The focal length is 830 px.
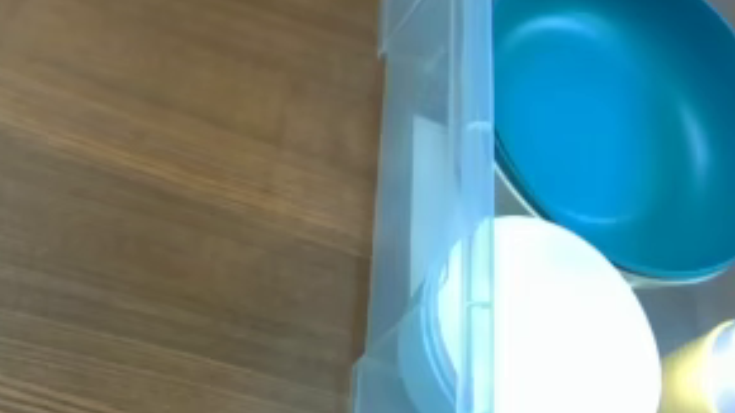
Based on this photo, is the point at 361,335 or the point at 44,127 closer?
the point at 44,127

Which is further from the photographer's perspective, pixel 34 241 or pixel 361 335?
pixel 361 335

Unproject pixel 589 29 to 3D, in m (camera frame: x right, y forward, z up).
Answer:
(0.136, 0.549, 0.112)

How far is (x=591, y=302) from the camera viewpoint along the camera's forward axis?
41.9cm

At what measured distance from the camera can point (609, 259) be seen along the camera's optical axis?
0.456m

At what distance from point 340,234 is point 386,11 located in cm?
16.7

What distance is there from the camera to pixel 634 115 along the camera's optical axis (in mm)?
558

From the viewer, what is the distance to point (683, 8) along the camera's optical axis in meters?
0.545

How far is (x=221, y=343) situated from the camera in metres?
0.399

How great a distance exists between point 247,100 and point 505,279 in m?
0.177

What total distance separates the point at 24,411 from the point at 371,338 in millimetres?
177

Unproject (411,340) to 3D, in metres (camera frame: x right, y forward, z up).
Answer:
(0.018, 0.370, -0.058)

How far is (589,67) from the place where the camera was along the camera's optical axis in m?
0.554

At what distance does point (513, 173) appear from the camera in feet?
1.465

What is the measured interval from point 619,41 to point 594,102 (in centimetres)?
4.3

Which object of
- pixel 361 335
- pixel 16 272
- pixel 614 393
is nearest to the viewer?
pixel 16 272

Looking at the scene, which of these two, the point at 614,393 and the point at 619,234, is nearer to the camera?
the point at 614,393

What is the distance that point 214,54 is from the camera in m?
0.474

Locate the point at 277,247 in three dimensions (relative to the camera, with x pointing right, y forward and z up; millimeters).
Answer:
(-49, 437, -21)

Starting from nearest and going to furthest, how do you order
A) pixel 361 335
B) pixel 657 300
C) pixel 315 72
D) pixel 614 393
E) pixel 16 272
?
pixel 16 272
pixel 614 393
pixel 361 335
pixel 315 72
pixel 657 300

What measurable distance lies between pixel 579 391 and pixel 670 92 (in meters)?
0.248

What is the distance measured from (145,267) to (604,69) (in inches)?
12.76

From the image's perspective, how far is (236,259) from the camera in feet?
1.387
